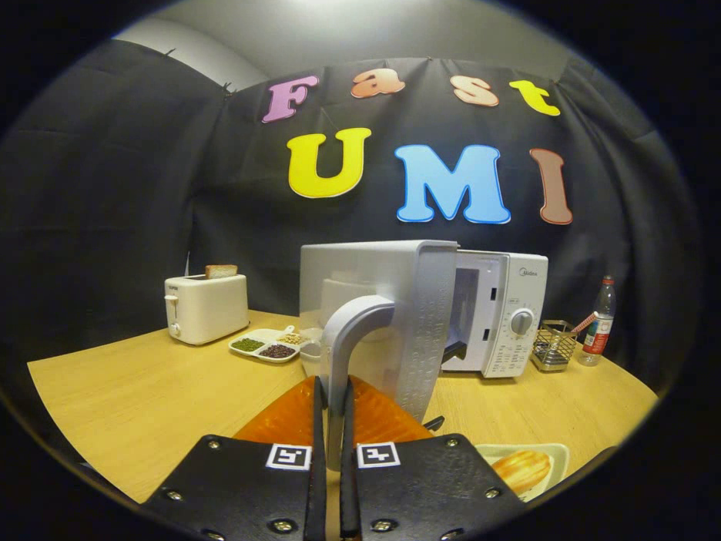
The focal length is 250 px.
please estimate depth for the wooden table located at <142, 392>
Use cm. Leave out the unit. 22.9
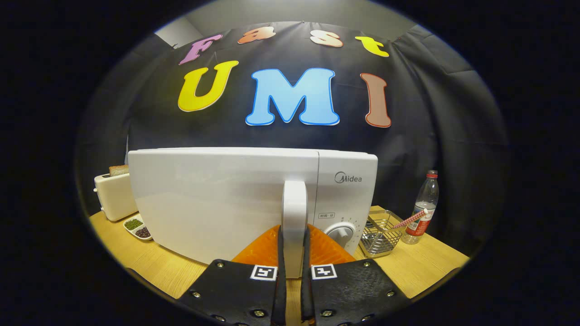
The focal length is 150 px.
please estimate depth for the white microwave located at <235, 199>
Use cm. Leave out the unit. 14.2
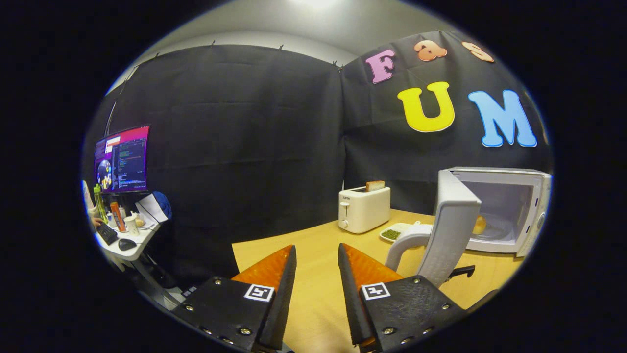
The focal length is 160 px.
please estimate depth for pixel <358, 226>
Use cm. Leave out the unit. 51.6
